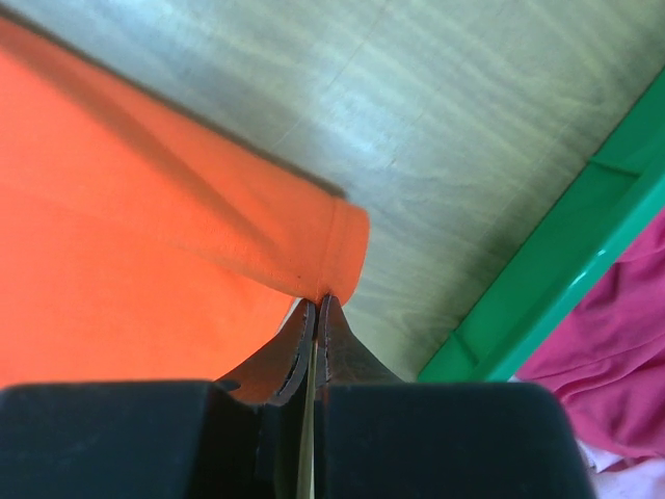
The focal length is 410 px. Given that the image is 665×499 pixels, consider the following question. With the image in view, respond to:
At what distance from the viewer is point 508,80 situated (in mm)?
208

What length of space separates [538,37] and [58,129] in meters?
0.23

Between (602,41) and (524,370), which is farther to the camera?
(524,370)

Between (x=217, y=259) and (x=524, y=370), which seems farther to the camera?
(x=524, y=370)

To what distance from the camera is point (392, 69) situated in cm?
19.9

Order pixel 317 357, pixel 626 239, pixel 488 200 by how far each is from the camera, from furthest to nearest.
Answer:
pixel 488 200, pixel 626 239, pixel 317 357

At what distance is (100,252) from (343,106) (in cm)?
14.2

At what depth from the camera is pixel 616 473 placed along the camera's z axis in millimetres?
282

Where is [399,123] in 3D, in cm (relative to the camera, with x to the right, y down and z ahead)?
(3.3, -6.6, 21.0)

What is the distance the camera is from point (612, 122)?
8.79 inches

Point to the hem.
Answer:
[348, 244]

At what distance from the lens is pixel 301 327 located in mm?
111

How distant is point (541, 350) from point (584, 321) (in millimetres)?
29

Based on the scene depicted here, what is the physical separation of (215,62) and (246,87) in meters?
0.02

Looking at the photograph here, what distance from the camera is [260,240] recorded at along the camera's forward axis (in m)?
0.19

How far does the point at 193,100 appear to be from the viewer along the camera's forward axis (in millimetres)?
194

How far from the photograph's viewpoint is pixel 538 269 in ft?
0.71

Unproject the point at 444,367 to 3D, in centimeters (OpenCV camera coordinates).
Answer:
(6.7, 7.1, 25.2)
